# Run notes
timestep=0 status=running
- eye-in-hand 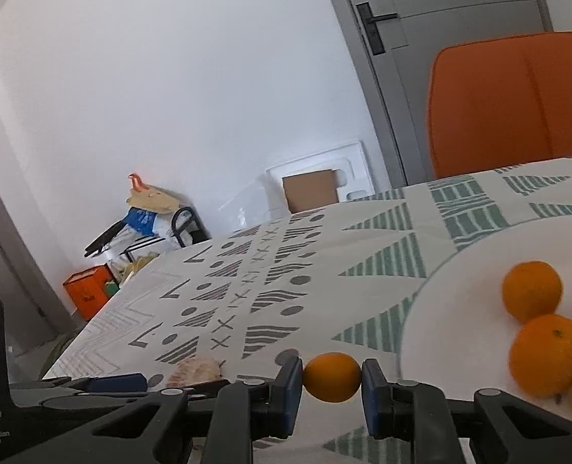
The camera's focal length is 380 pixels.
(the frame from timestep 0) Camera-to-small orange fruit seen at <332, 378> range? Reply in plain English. Estimated at 12.1cm.
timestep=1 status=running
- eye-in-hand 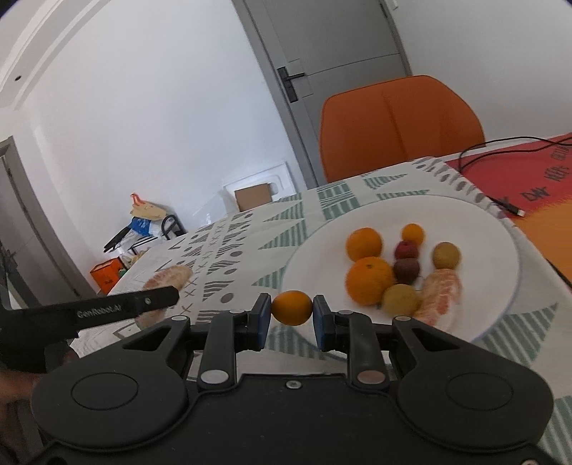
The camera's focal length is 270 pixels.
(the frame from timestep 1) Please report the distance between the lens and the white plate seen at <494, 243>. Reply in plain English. Somewhere near 17.8cm.
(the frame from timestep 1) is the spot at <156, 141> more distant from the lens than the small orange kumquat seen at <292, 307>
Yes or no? Yes
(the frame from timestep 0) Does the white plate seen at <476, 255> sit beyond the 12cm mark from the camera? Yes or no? Yes
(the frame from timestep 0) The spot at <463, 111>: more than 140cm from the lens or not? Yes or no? No
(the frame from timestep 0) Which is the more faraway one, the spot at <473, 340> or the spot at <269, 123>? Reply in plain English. My answer is the spot at <269, 123>.
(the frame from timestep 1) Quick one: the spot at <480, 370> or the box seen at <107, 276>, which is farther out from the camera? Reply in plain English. I'd go with the box seen at <107, 276>.
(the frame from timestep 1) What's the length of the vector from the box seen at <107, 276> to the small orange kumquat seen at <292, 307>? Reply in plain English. I'd say 261.7cm.
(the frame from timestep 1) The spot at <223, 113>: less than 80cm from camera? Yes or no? No
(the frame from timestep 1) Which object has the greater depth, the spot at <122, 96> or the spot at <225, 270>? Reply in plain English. The spot at <122, 96> is the more distant one.
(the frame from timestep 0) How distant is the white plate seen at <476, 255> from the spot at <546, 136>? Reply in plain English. That's roughly 53.2cm.
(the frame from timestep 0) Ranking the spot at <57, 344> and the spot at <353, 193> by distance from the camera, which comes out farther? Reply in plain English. the spot at <57, 344>
